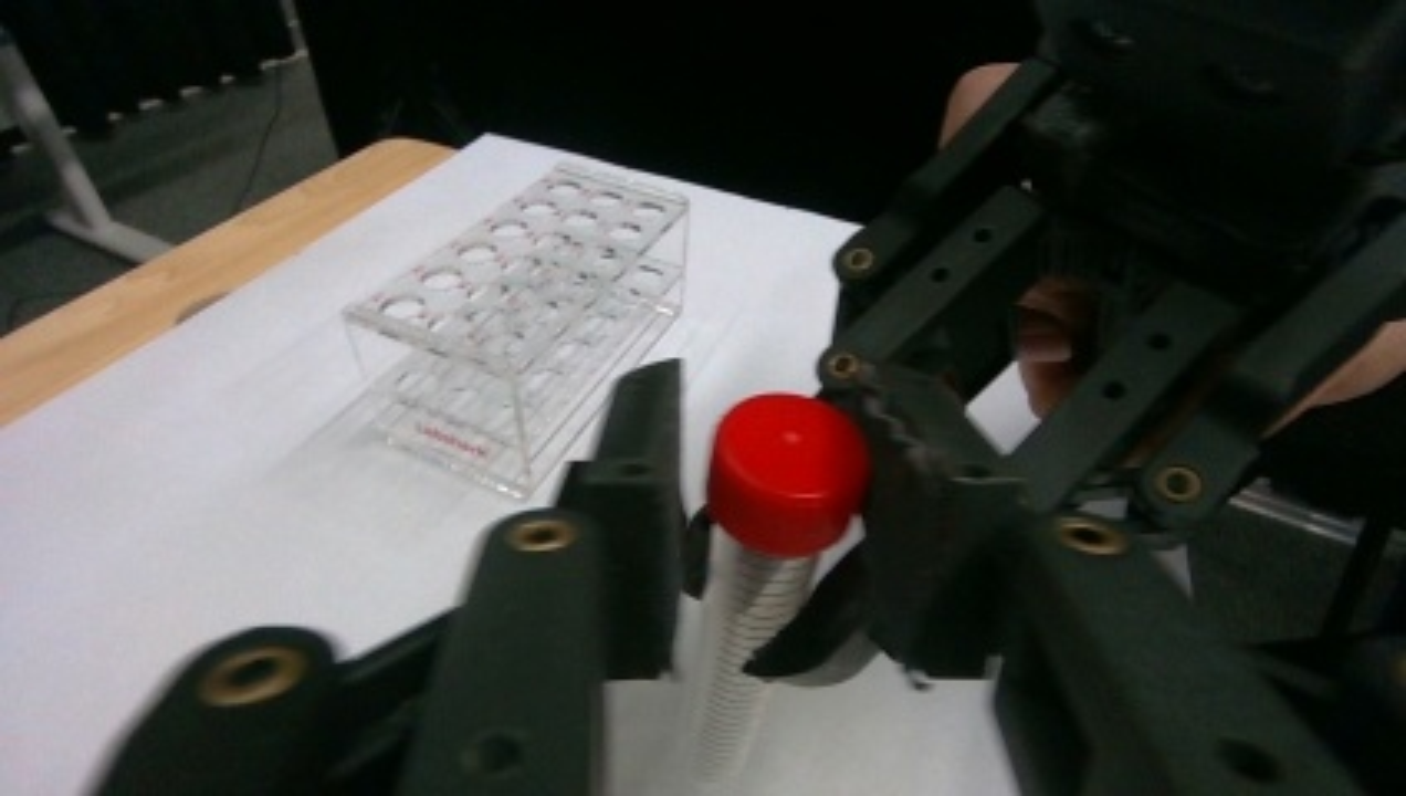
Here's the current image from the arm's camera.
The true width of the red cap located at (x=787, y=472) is 21 millimetres.
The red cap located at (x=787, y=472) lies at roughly 94 millimetres from the camera.
